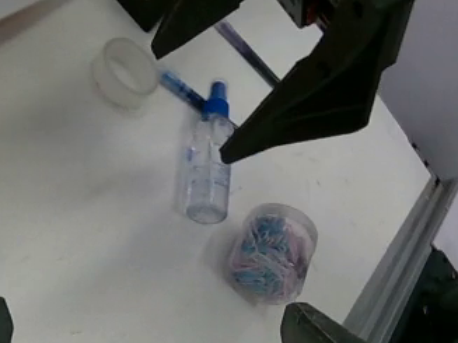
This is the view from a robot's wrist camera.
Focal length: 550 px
Prompt: With 5 in more along my pointing direction, would I still be short of the blue cap? Answer yes or no.
Response: yes

Prompt: State the lateral offset of the blue cap with respect to the gripper tips.
Response: right by 1.8 in

